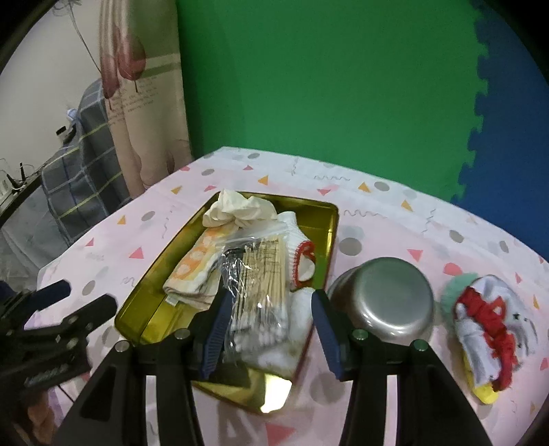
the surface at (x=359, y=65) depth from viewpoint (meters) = 0.270
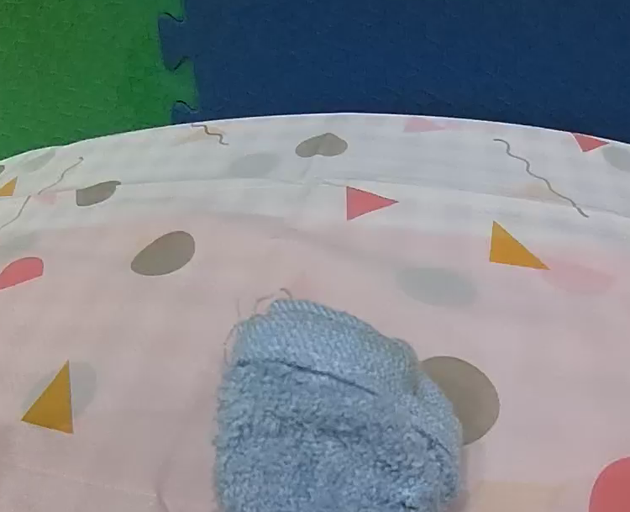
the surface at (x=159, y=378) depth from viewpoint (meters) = 0.168
